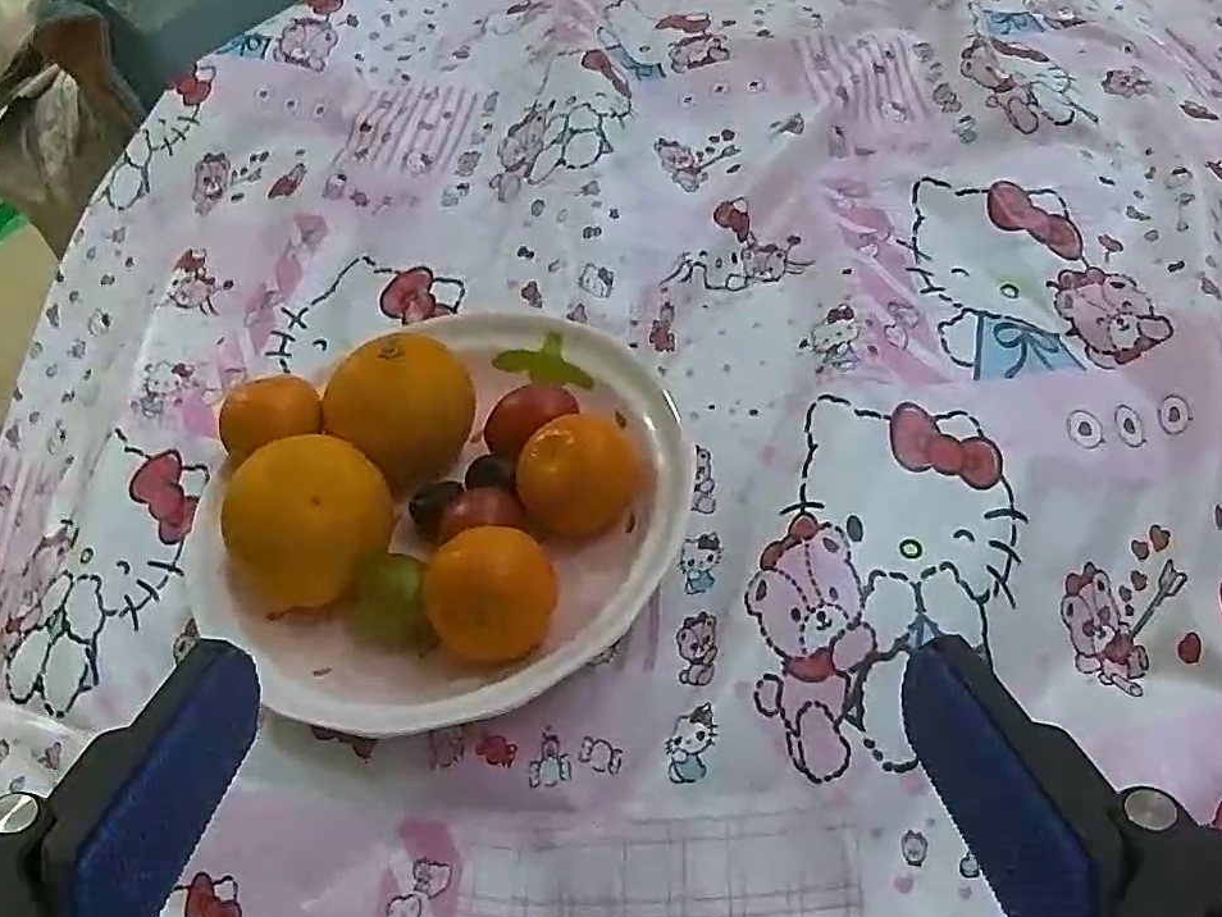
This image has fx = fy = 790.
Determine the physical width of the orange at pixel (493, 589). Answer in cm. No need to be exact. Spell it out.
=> four centimetres
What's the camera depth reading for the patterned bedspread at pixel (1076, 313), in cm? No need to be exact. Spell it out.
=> twenty-nine centimetres
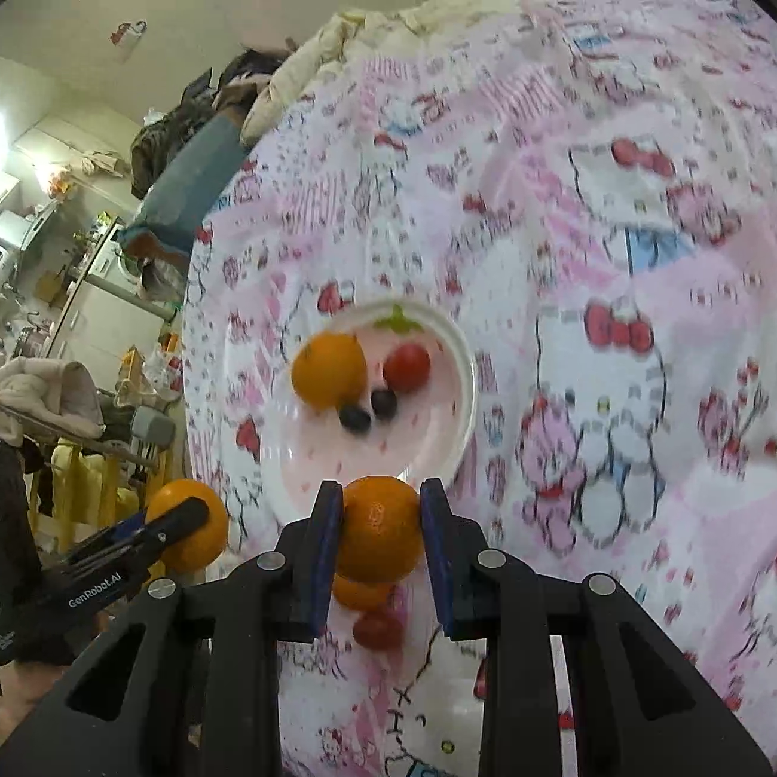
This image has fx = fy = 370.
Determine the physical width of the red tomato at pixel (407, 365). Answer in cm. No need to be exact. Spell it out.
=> three centimetres
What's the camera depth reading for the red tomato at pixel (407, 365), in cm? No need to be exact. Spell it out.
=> twenty-six centimetres
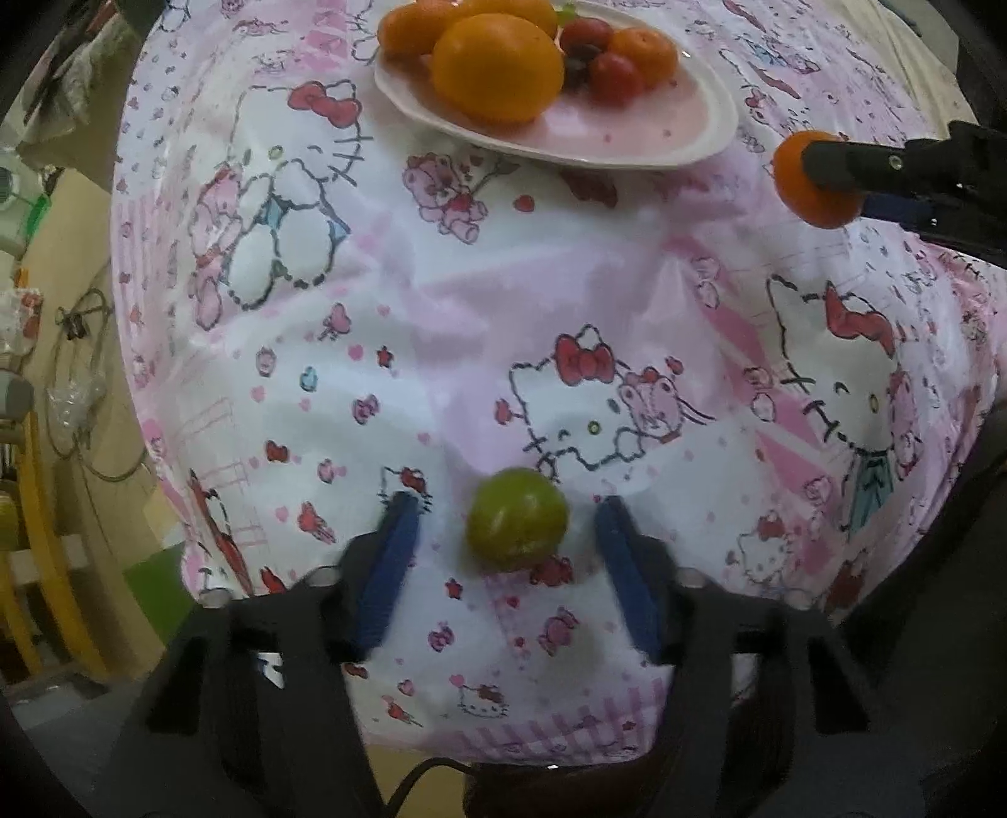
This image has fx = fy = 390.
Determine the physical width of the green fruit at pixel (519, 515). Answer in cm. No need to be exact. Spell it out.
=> three centimetres
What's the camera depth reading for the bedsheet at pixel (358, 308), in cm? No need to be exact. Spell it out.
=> thirteen centimetres
